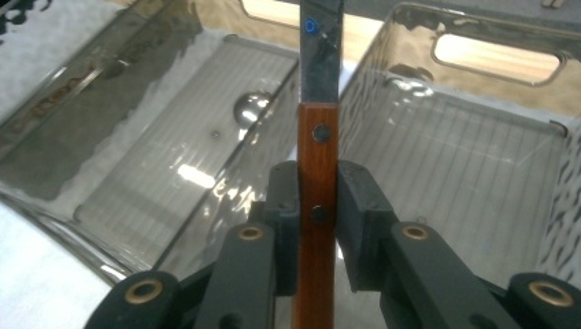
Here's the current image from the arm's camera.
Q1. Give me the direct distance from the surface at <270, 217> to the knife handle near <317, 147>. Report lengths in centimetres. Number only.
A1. 2.7

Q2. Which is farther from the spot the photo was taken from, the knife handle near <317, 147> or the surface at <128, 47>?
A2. surface at <128, 47>

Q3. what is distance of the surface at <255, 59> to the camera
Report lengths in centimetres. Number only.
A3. 32.8

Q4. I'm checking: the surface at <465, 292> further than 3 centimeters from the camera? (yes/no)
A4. yes

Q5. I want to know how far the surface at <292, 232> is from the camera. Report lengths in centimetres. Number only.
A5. 6.9

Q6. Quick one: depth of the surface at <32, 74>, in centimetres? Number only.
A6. 35.6

